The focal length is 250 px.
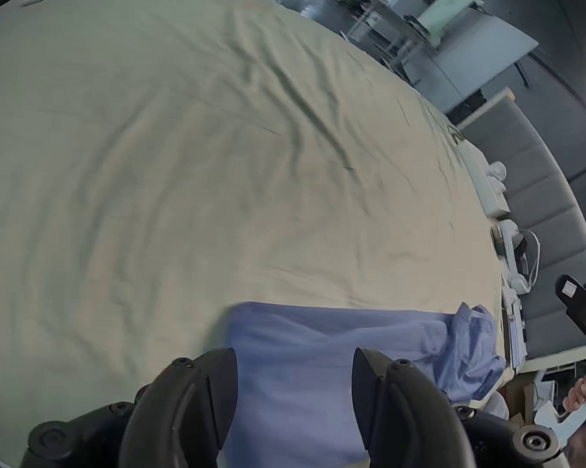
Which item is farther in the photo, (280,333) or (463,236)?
(463,236)

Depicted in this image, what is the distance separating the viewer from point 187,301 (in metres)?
0.167

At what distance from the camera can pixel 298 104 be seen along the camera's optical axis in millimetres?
341

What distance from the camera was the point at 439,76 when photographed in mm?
2500

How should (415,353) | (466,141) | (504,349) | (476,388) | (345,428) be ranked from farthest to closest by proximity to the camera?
(466,141) → (504,349) → (476,388) → (415,353) → (345,428)

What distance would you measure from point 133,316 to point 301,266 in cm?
15.1

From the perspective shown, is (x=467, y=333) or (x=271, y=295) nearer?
(x=271, y=295)

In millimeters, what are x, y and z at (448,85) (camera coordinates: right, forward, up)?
(1922, 2305, 1890)

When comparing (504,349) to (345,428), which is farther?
(504,349)

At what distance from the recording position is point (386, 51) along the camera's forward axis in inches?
138.65

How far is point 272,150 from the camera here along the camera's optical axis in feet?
0.897

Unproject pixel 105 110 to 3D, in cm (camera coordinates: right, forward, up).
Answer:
(-19.5, 18.7, 13.1)

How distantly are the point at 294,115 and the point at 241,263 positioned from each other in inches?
9.18

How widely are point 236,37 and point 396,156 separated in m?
0.388

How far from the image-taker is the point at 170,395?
61 millimetres

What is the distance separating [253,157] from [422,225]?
302 mm

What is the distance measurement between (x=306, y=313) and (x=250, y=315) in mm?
48

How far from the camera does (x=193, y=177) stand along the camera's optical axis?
0.211 meters

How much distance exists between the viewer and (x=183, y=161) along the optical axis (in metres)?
0.211

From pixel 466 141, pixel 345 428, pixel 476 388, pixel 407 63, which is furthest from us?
pixel 407 63

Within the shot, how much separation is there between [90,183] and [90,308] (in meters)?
0.103

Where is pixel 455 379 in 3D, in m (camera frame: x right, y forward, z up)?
(0.209, 0.233, -0.187)

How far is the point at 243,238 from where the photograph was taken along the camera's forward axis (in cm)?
21.2
